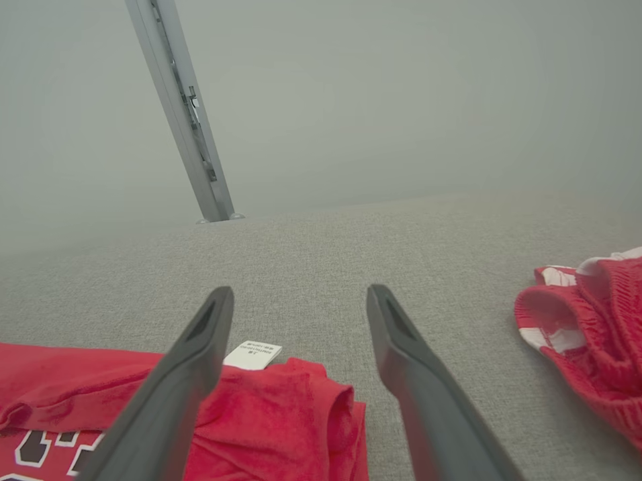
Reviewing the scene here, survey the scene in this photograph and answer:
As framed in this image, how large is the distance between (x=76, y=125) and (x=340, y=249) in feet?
2.110

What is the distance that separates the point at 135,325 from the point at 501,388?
0.893 ft

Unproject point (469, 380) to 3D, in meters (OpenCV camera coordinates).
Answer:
(0.089, 0.084, 0.199)

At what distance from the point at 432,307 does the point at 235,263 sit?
191 mm

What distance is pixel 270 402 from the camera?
15.7cm

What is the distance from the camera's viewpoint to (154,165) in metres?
0.691

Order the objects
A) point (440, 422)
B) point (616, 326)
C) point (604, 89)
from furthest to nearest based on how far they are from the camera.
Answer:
point (604, 89) > point (616, 326) > point (440, 422)

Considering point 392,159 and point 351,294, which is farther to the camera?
point 392,159

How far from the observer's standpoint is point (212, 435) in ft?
0.519

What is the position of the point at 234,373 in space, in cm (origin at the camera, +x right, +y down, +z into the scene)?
(-4.6, 7.1, 16.8)

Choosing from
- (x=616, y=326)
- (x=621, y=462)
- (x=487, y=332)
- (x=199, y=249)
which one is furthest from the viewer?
(x=199, y=249)

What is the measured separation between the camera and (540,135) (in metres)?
0.652

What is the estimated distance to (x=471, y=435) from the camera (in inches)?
2.36

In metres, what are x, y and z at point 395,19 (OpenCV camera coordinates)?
(0.119, -0.355, 0.564)

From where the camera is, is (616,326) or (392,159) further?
(392,159)

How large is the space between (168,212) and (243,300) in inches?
22.08

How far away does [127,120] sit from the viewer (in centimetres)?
64.2

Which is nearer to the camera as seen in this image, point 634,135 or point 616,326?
point 616,326

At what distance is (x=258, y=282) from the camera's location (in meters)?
0.298

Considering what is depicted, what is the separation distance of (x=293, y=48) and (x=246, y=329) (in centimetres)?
52.3

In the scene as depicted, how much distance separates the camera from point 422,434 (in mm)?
65

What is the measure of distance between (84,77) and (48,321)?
1.743 ft

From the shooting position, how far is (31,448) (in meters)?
0.177
